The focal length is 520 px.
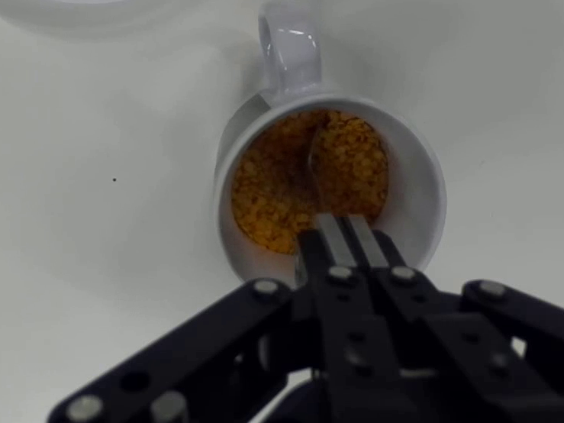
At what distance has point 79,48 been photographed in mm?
264

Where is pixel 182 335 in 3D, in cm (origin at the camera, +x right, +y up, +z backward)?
(-2.0, -2.4, -10.2)

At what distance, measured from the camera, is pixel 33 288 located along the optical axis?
0.982 feet

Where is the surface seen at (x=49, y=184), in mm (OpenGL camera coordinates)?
(-130, 15, -283)

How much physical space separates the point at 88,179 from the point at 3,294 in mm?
88

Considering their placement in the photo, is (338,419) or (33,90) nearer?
(338,419)

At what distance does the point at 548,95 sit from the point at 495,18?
0.054 m

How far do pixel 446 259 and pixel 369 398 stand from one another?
25.9cm

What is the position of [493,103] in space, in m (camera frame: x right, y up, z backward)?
(0.117, 0.061, -0.300)

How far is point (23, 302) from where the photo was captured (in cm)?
30.1

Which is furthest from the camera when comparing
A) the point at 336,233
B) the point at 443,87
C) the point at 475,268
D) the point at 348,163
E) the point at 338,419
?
the point at 475,268

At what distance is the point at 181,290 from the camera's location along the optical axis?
0.311 m

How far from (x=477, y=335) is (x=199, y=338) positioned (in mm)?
52

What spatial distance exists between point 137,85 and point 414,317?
0.698 feet

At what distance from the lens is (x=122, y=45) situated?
26.6 centimetres

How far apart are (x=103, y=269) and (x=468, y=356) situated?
9.77 inches

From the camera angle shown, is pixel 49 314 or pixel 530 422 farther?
pixel 49 314

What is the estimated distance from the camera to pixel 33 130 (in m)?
0.273

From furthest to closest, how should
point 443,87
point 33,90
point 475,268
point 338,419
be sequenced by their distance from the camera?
point 475,268
point 443,87
point 33,90
point 338,419

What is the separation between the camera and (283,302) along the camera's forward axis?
0.115 meters

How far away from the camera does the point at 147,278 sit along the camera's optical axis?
30.6 centimetres

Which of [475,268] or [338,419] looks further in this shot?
[475,268]

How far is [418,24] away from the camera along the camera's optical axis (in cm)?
28.3
